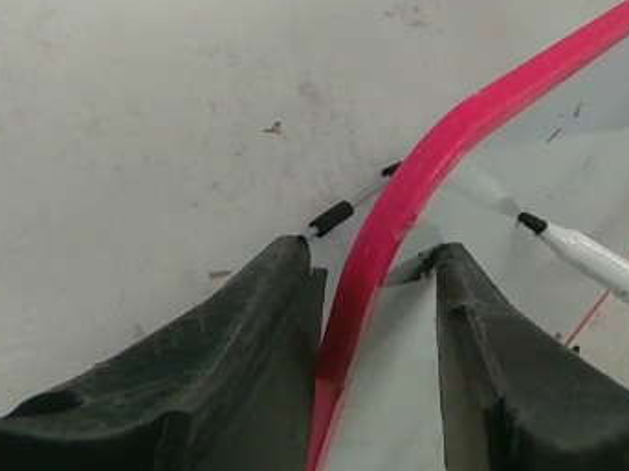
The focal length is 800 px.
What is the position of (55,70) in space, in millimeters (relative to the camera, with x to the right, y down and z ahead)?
(-120, -78, 381)

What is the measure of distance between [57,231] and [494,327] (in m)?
0.296

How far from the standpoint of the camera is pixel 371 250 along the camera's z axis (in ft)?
0.410

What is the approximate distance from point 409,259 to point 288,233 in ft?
0.969

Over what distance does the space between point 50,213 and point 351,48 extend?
8.68 inches

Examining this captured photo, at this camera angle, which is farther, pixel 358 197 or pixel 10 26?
pixel 358 197

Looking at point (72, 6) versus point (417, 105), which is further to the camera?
point (417, 105)

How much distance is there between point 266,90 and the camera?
1.468 feet

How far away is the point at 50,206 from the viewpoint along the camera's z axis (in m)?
0.362

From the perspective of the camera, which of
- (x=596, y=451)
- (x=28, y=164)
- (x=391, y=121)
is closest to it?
(x=596, y=451)

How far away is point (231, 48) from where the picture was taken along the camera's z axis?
44.1 centimetres

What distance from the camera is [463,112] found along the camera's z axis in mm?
129

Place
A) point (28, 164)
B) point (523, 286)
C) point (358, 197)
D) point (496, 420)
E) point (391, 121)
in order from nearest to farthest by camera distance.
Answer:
point (496, 420)
point (523, 286)
point (28, 164)
point (358, 197)
point (391, 121)

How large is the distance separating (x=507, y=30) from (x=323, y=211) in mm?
257

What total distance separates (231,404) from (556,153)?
0.413 ft

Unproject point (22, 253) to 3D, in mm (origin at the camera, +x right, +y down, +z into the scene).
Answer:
(-121, 7, 350)

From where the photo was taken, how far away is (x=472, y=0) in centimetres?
58.1

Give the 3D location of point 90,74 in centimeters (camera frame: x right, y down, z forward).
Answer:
(-10.6, -7.8, 39.0)

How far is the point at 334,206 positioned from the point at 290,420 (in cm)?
33.8

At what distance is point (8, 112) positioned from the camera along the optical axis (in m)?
0.362

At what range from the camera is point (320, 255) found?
43.7 centimetres

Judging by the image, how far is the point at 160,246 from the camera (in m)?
0.386
